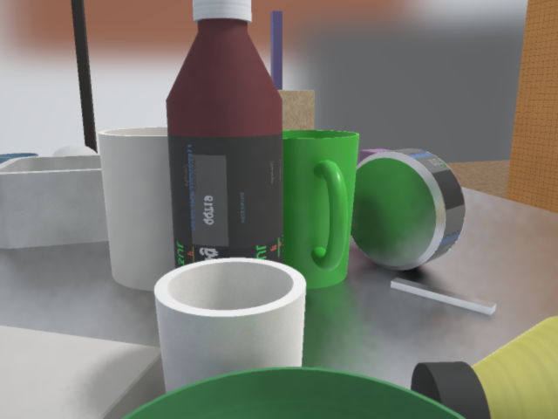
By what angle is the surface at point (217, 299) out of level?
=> About 88 deg
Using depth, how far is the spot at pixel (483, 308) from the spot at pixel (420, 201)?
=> About 7.7 centimetres
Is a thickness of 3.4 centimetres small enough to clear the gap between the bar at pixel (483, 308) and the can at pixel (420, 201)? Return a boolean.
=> False
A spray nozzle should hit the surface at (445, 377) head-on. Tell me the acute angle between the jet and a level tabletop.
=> About 78 deg
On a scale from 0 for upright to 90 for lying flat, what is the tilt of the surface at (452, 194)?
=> About 22 deg
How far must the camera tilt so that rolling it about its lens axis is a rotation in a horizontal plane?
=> About 77 deg
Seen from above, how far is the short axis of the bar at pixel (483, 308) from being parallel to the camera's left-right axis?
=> About 49 deg
